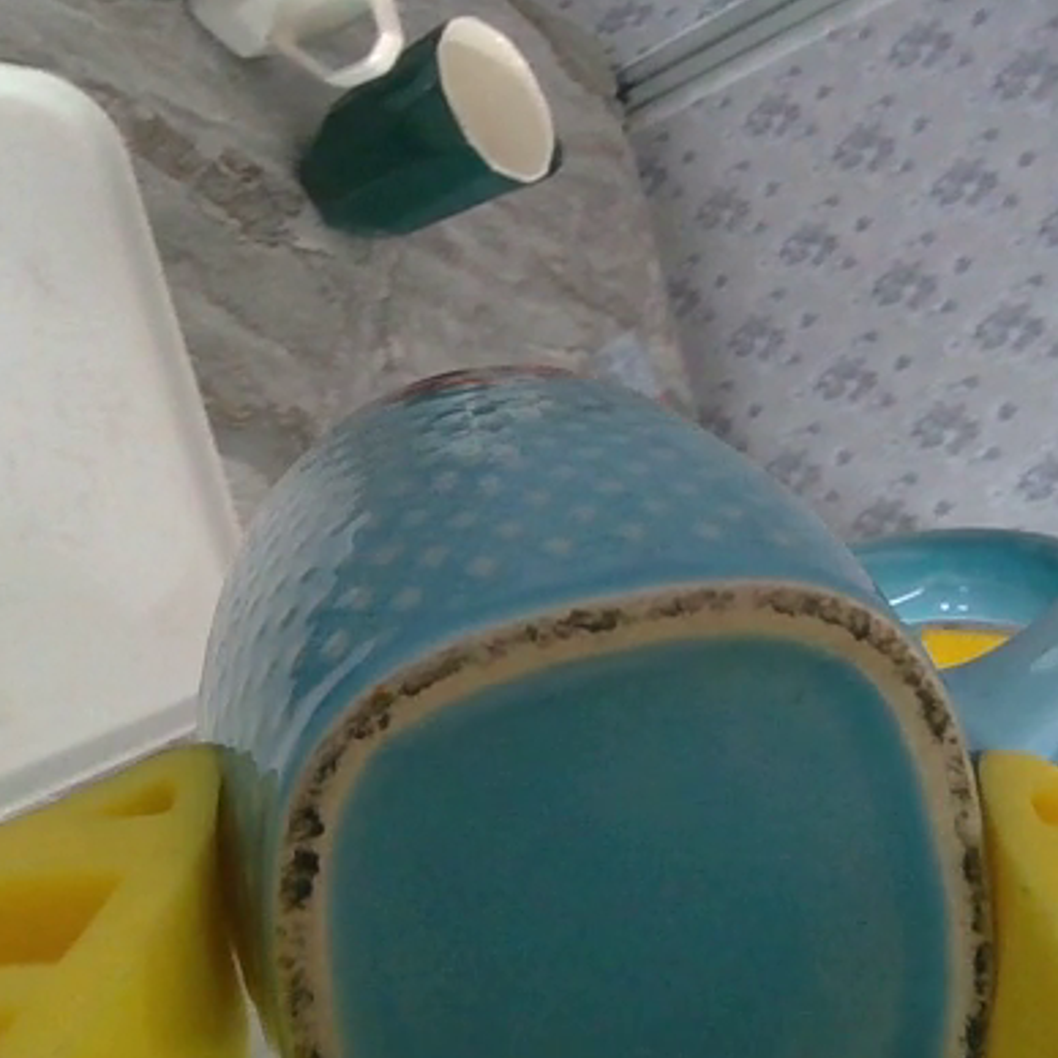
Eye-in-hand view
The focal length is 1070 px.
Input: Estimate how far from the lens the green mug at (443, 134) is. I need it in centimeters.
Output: It's 48.7 cm away.
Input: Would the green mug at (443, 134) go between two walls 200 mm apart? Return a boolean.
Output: true
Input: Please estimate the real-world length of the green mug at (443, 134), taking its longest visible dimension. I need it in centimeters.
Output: It's 12.9 cm long.
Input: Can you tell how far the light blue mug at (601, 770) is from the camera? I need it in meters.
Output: That's 0.071 m.
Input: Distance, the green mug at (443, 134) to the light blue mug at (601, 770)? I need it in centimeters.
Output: Roughly 44.9 cm in a straight line.
